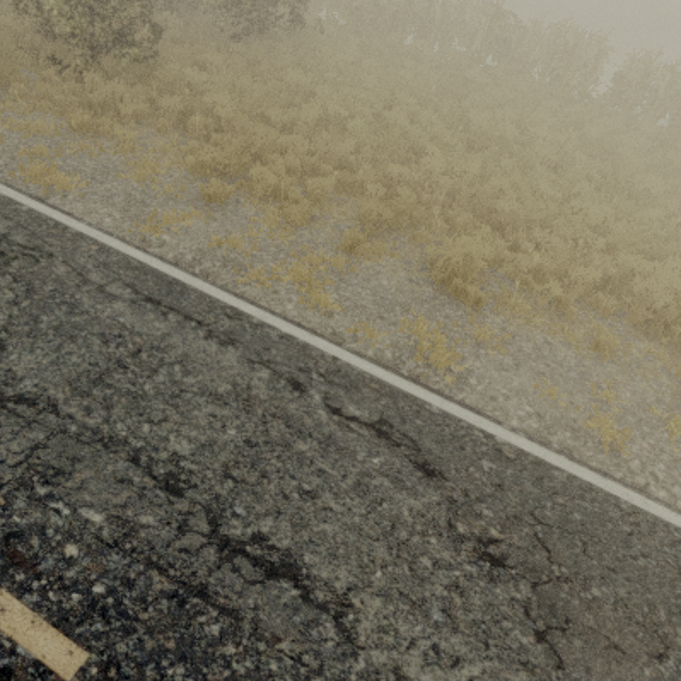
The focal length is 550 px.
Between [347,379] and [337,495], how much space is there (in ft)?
4.62

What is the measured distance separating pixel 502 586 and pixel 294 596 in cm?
169

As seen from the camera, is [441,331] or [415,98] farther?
[415,98]

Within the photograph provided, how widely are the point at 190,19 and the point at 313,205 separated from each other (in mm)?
10321

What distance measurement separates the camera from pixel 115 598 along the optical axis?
13.0ft

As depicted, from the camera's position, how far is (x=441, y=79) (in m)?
14.0

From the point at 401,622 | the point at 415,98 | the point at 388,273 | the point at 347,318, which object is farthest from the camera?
the point at 415,98

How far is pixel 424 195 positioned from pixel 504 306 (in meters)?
2.95

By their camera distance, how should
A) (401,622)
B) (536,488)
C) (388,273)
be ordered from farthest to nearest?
(388,273) > (536,488) > (401,622)

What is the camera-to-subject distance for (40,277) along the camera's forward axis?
20.1 feet

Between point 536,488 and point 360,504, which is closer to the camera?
point 360,504

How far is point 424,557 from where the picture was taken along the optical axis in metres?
4.66

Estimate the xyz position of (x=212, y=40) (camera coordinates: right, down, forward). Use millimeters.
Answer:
(-3213, -7549, 12948)

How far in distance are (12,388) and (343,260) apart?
4351mm

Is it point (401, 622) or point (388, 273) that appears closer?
point (401, 622)

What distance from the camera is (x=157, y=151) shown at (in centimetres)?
907

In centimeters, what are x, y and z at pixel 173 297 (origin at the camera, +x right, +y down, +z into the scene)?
(-197, -52, 634)

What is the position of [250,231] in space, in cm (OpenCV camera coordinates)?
(-132, -161, 778)

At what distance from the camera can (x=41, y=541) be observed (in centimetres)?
413

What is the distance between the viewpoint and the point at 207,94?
10.9m

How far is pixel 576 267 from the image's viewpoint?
8.31 m

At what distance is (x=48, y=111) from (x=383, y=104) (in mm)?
7025

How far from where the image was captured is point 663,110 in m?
14.3
